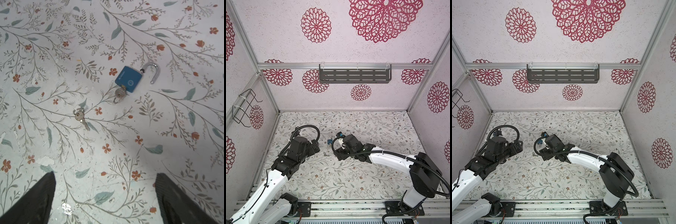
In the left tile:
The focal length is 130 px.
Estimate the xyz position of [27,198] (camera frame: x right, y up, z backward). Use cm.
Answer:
(-4.6, -4.4, -6.7)

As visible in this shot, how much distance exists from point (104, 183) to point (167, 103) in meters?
0.16

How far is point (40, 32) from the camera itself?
0.942ft

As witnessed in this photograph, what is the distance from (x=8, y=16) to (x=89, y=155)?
39.5cm

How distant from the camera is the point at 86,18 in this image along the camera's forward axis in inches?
11.33

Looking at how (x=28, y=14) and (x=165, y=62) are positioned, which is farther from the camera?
(x=28, y=14)

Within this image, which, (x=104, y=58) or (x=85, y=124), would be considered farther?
(x=104, y=58)

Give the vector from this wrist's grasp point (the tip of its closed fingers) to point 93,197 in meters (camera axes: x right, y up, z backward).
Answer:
(-0.023, -0.074, -0.097)

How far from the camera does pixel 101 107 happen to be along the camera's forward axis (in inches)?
9.00

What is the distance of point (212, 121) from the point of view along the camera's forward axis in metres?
0.21

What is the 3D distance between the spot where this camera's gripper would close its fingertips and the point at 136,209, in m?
0.13

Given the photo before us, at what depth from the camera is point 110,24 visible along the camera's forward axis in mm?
278

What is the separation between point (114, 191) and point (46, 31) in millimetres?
345

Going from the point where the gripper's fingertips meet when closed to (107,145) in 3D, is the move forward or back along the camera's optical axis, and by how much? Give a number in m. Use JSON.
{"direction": "forward", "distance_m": 0.116}

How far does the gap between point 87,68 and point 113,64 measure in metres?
0.05

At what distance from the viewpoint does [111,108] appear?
0.23m

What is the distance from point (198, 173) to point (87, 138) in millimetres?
176

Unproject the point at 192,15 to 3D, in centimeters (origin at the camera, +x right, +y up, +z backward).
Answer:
(16.9, 19.0, -26.8)

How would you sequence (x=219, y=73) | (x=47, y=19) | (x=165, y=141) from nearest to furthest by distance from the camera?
(x=165, y=141)
(x=219, y=73)
(x=47, y=19)

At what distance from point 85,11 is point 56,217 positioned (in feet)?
1.28

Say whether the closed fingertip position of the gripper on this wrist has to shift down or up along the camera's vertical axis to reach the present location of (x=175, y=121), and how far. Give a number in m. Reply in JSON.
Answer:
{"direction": "up", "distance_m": 0.034}

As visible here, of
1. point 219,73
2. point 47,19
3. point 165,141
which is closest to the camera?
point 165,141

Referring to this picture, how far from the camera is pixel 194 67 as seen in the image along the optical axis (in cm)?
23.7

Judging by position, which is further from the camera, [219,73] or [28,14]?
[28,14]

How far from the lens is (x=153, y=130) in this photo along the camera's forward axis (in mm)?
212

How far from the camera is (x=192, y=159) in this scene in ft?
0.65

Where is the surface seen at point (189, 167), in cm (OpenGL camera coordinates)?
(11.5, -7.8, -19.5)
